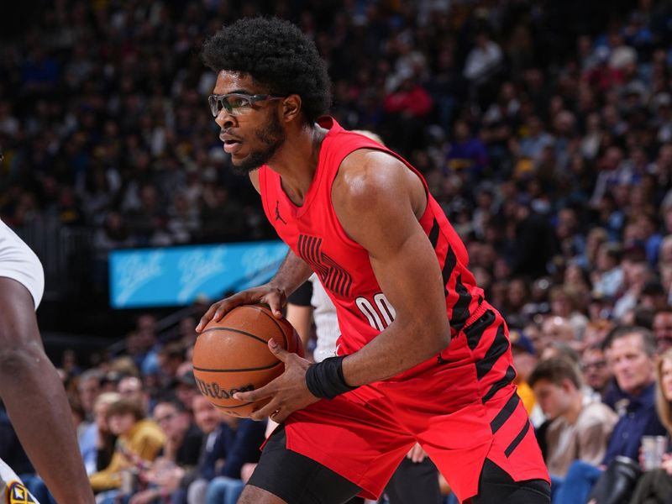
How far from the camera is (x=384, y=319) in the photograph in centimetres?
645

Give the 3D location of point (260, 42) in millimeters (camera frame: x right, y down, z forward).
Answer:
(-228, -635, 6285)

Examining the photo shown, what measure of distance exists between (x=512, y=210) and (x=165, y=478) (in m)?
9.14

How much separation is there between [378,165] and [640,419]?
5.08 metres

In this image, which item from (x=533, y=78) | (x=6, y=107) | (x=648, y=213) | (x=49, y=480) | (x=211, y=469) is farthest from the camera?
(x=6, y=107)

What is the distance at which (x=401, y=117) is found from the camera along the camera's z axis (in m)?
27.6

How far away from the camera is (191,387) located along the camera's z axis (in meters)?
16.1

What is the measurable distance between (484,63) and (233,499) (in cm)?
1718

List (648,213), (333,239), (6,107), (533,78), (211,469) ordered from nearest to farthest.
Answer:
(333,239)
(211,469)
(648,213)
(533,78)
(6,107)

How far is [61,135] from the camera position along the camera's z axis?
112 feet

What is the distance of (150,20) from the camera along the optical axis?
121 ft

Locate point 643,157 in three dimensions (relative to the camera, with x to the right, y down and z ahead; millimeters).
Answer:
(3160, -973, 21368)

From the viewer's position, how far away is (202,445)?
582 inches

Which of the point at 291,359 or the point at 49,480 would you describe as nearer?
the point at 49,480

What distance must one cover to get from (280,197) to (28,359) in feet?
8.67

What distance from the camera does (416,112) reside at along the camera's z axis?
92.4 feet

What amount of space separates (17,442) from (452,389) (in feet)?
35.9

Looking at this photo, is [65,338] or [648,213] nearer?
[648,213]

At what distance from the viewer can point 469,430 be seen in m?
6.34

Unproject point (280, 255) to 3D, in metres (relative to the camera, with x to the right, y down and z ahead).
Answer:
(-0.67, 0.05, 25.34)

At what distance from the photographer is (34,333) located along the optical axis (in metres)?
4.19

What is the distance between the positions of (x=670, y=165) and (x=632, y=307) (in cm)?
517

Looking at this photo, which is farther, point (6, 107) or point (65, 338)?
point (6, 107)
